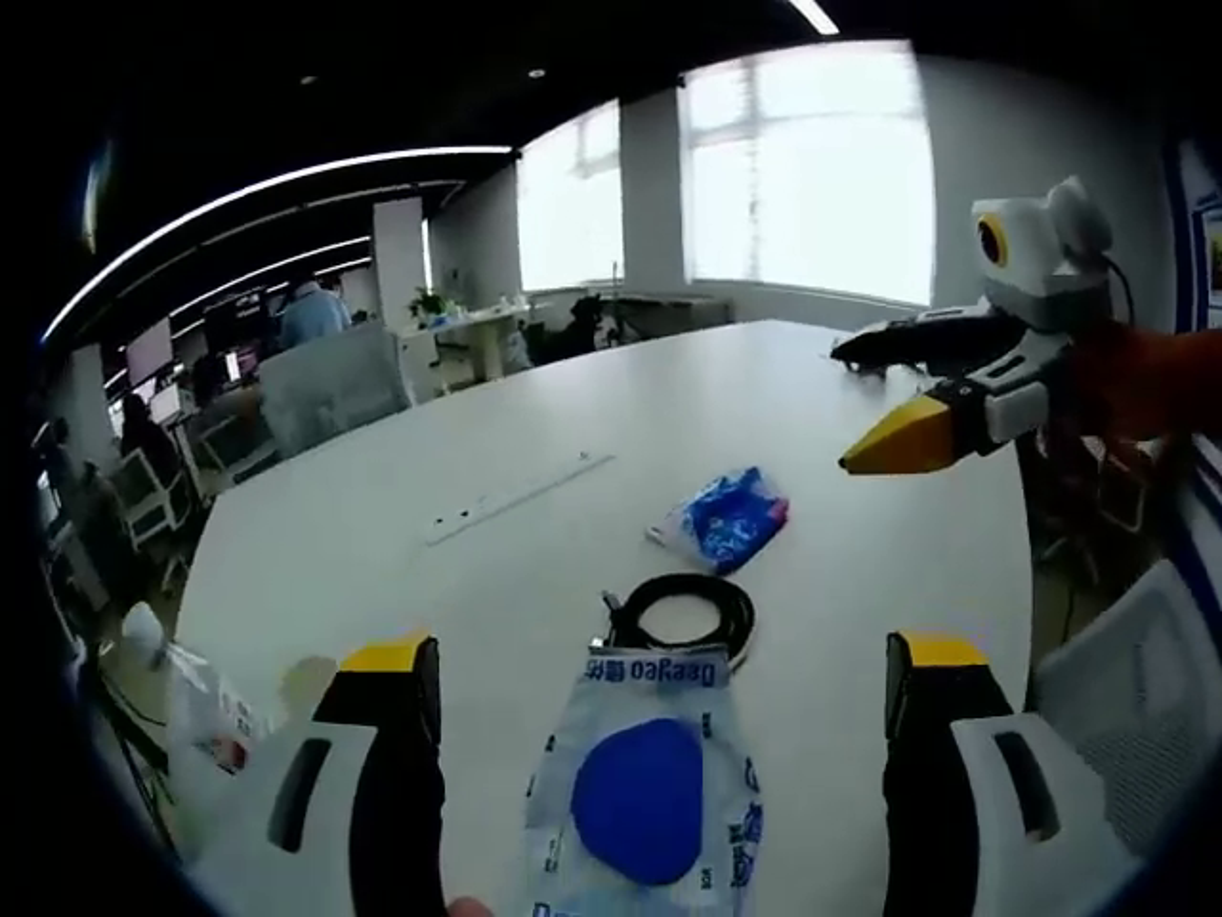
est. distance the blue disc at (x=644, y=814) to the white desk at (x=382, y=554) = 39 cm
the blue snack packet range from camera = 41 cm
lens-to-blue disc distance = 17 cm
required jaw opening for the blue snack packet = 8 cm
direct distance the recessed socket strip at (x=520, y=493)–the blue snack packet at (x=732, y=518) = 27 cm
